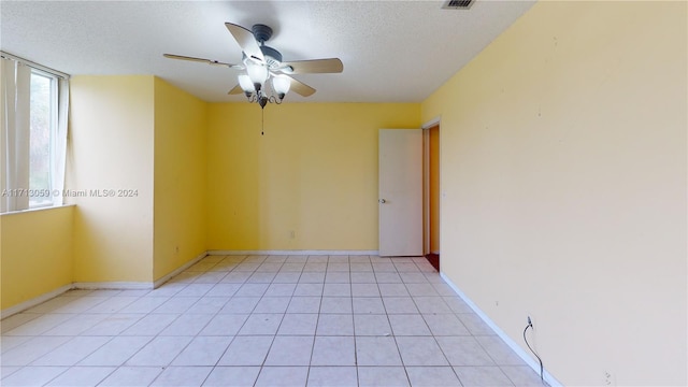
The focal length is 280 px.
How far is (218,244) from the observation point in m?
4.41

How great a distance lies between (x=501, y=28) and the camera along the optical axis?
6.77 feet

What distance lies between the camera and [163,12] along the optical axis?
1.87 meters

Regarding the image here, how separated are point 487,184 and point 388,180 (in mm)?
1954

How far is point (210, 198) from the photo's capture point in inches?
173

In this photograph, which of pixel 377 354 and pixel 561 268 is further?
pixel 377 354

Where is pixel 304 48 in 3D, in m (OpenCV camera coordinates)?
(-0.34, -1.26, 2.41)

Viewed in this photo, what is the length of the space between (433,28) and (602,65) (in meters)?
1.12

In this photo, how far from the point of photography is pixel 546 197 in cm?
170

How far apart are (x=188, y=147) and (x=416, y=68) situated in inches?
124

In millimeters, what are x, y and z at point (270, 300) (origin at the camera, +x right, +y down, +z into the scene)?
(-764, 1110, 2855)

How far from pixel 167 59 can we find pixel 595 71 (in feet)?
10.7

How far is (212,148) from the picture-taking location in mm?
4363

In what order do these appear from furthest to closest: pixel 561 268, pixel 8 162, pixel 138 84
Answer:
pixel 138 84 > pixel 8 162 > pixel 561 268

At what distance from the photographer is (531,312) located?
73.0 inches

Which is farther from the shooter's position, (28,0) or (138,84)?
(138,84)

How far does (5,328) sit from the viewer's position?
2.31 meters

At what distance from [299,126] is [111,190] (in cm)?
250

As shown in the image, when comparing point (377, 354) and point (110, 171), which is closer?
point (377, 354)

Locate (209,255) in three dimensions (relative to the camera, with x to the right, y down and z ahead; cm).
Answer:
(-215, 99, 439)

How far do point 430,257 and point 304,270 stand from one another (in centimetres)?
197

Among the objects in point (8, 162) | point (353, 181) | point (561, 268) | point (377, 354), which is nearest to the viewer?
point (561, 268)

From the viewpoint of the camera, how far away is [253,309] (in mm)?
2676
